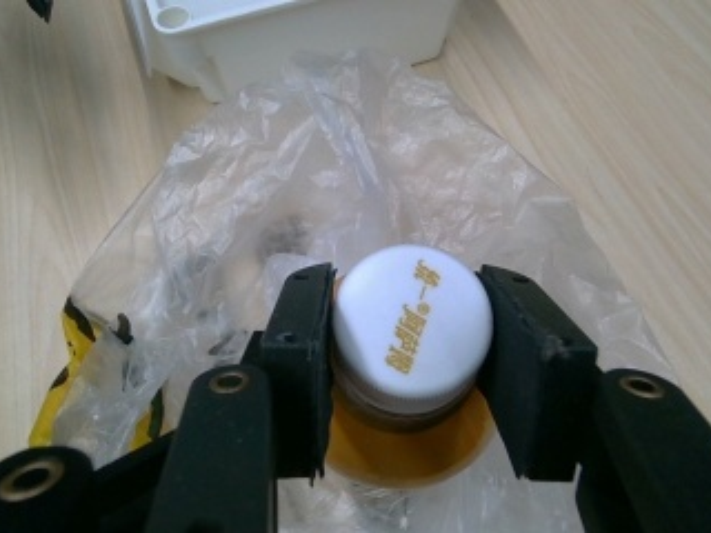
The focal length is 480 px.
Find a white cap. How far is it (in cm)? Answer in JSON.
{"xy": [412, 316], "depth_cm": 7.3}
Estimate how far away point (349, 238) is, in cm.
24.0
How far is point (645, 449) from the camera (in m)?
0.054
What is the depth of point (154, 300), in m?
0.231
